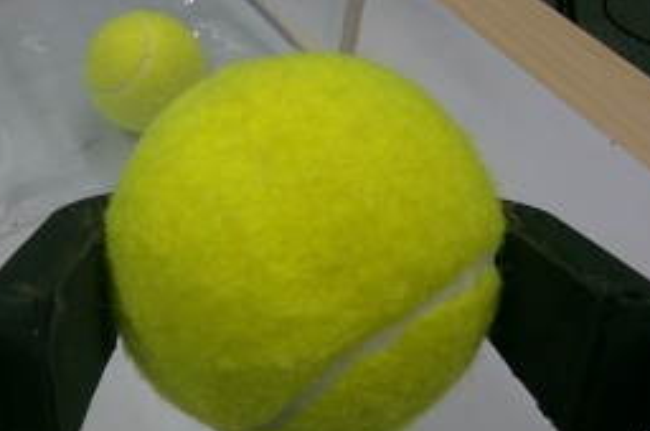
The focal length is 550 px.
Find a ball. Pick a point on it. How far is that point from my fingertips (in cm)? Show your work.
Where the fingertips would meet: pixel (294, 231), depth ~ 11.2 cm
Ball: pixel (303, 249), depth ~ 7.1 cm
Ahead = object depth - fingertip depth = 7.1 - 11.2 = -4.1 cm
Right of the fingertips ~ -0.2 cm
Down from the fingertips ~ 0.0 cm
Distance = sqrt(ahead**2 + right**2 + down**2) = sqrt((-4.1)**2 + (-0.2)**2 + 0.0**2) = 4.1 cm
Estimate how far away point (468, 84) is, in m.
0.356
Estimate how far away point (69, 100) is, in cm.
34.0
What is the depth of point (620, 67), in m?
0.401
